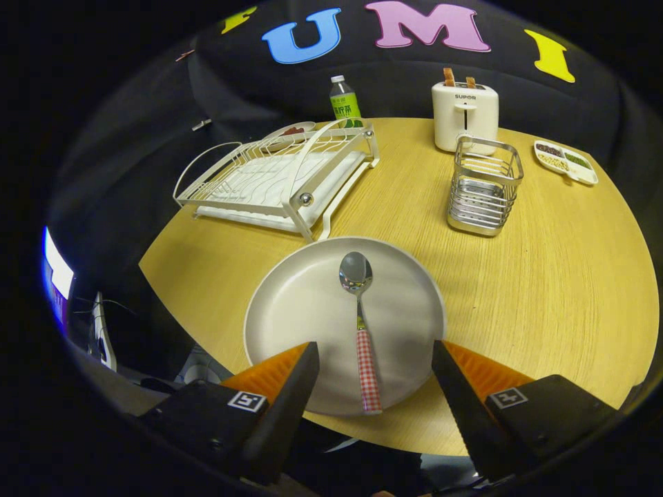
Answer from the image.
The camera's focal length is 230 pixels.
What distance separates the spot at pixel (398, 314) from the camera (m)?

0.193 m

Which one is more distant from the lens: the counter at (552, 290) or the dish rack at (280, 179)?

the dish rack

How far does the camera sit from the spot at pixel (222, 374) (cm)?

101.3 cm

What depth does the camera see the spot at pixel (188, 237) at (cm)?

45.4 cm

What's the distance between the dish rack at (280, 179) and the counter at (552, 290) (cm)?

49.1 cm

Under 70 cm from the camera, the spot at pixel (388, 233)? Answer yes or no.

yes

